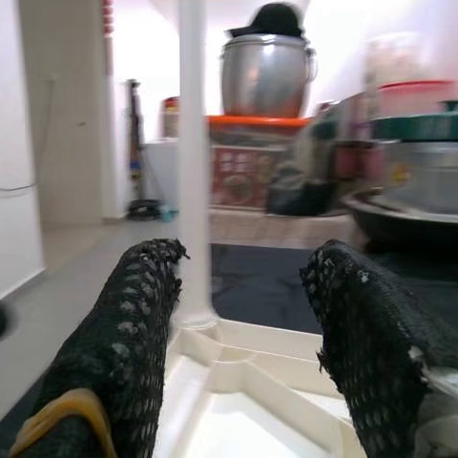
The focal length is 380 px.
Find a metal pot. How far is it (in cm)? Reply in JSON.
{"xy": [268, 72], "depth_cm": 109.0}
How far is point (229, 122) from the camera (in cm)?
110.8
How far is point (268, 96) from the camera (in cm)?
110.8
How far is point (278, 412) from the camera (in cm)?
34.5
